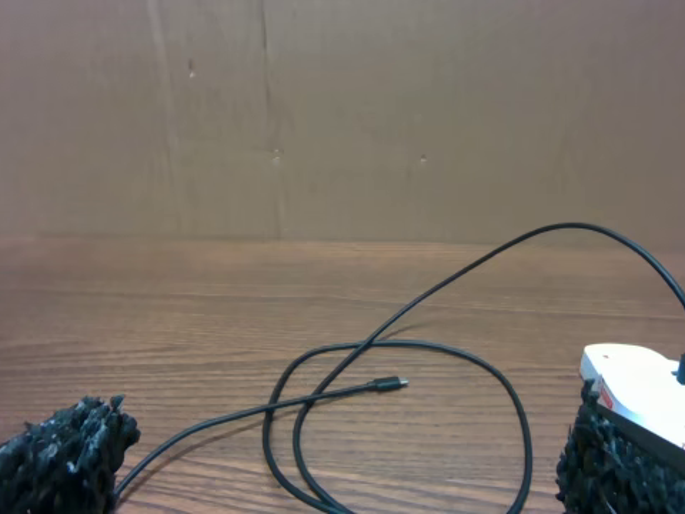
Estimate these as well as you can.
point [433, 359] depth (from camera): 403 millimeters
more remote of point [484, 224] and point [674, 387]: Point [484, 224]
point [607, 333] distance from lens: 425 millimeters
depth of point [259, 464]: 310 millimeters
lens-to-point [67, 466] distance: 78 millimeters
